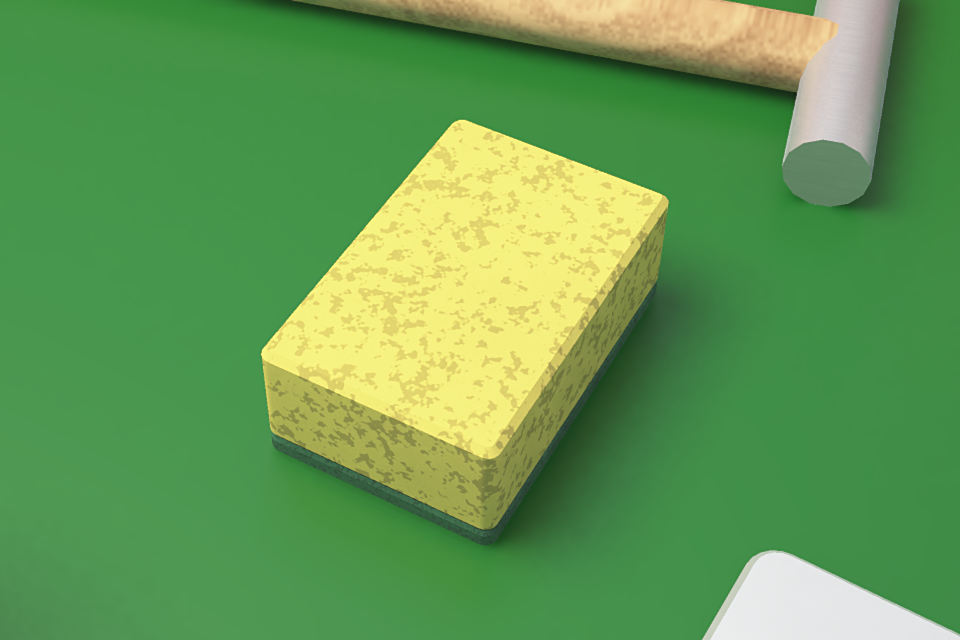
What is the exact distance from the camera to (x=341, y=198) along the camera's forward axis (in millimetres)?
517

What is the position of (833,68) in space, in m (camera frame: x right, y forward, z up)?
(0.110, 0.522, 0.079)

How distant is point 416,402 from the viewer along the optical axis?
41.2 cm

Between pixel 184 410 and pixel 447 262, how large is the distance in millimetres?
84

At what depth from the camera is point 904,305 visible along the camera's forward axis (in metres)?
0.491

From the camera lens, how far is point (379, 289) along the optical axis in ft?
1.434

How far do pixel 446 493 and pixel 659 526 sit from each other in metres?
0.058

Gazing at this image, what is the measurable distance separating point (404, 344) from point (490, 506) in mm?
46

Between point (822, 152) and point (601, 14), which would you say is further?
point (601, 14)

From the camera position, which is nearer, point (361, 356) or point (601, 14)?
point (361, 356)

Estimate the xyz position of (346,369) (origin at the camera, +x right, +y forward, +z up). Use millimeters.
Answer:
(-33, 419, -12)

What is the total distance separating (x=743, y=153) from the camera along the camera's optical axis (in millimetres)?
534

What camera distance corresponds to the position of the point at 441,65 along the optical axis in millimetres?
560

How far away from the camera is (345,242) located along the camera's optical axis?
504 millimetres

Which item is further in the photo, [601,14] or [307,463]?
[601,14]

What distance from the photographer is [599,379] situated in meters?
0.468

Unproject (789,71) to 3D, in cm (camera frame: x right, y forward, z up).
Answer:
(10.0, 53.8, 8.0)

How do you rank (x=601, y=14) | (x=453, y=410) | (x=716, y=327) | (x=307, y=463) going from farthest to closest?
(x=601, y=14) > (x=716, y=327) > (x=307, y=463) > (x=453, y=410)

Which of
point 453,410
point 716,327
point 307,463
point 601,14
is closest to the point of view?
point 453,410

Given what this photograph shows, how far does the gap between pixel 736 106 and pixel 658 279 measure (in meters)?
0.084

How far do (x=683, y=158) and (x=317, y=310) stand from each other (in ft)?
0.506

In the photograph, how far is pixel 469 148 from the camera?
0.474 m

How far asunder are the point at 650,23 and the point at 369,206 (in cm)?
11.2
